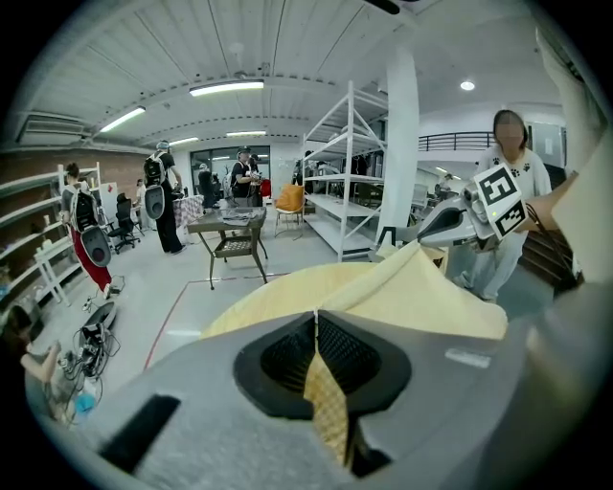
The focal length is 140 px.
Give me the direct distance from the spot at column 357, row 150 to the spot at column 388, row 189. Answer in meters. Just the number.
0.87
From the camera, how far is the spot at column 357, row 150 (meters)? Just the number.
1.83
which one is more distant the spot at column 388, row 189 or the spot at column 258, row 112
spot at column 258, row 112
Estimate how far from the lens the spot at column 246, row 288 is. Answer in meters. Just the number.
1.30
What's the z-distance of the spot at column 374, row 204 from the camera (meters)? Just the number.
2.29
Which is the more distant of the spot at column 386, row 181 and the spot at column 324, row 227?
spot at column 324, row 227
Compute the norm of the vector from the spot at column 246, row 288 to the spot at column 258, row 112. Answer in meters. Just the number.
4.37
